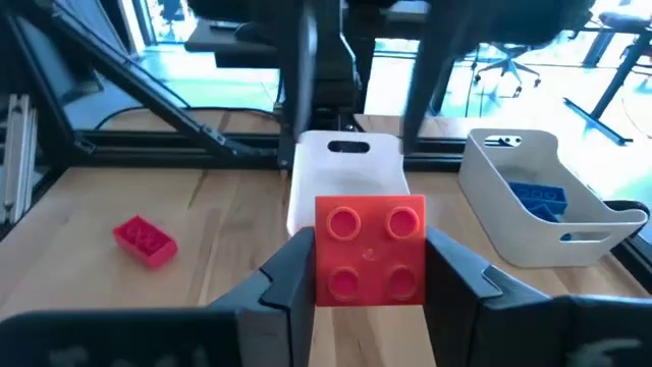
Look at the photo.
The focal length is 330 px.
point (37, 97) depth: 40.0 centimeters.
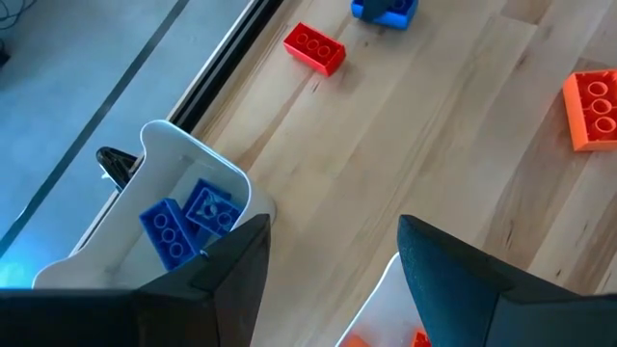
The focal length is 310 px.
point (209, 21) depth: 159.4 centimeters.
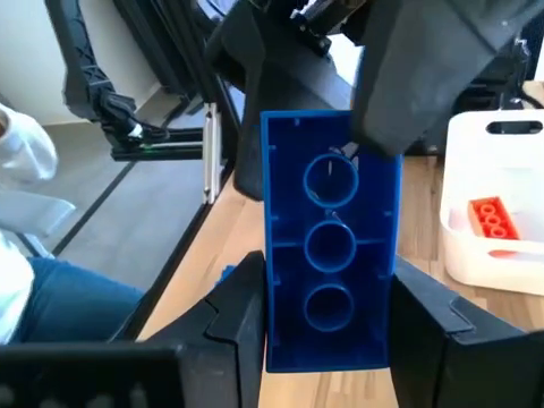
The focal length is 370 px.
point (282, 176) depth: 8.8 centimeters.
